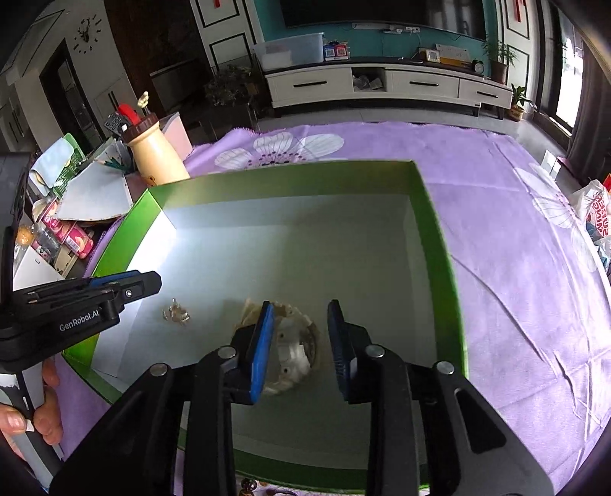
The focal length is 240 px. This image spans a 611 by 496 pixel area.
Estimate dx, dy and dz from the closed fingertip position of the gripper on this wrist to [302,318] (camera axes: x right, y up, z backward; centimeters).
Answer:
(-0.1, -0.7, -1.3)

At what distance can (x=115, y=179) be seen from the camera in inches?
12.03

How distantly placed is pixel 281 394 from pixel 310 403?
0.022 meters

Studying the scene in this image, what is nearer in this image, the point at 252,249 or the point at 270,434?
the point at 270,434

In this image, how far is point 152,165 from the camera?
27.9 centimetres

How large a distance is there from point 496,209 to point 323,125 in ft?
1.054

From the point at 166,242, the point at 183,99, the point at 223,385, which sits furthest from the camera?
the point at 183,99

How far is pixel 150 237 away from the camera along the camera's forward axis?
0.231 meters

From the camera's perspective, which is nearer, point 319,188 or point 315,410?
point 315,410

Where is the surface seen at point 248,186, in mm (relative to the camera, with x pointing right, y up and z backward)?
(-49, 56, -207)

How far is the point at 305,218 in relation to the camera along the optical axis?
0.753 ft

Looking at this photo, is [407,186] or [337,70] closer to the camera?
[407,186]

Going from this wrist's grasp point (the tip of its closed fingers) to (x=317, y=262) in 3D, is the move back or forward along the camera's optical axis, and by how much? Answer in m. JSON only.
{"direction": "forward", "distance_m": 0.077}

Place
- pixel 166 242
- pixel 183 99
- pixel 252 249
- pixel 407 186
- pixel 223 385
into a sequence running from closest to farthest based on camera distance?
pixel 223 385 → pixel 407 186 → pixel 252 249 → pixel 166 242 → pixel 183 99

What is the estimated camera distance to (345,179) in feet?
0.613

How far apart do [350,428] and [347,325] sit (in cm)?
8.9

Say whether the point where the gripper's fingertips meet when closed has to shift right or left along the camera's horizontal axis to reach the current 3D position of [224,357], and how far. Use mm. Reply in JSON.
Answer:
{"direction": "left", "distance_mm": 28}

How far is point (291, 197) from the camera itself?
0.211 meters

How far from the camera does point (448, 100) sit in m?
1.271

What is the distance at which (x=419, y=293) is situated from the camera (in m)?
0.155

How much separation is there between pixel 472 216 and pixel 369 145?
190 millimetres

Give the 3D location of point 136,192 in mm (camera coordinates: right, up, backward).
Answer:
(-291, 97, -328)

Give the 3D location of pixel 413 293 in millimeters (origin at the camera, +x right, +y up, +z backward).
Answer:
(88, -36, -168)

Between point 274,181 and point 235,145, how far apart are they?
10.56 inches

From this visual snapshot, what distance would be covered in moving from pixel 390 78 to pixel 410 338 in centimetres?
175.1

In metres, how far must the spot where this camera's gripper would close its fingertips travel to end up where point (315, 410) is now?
0.073

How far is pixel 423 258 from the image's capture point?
0.148 meters
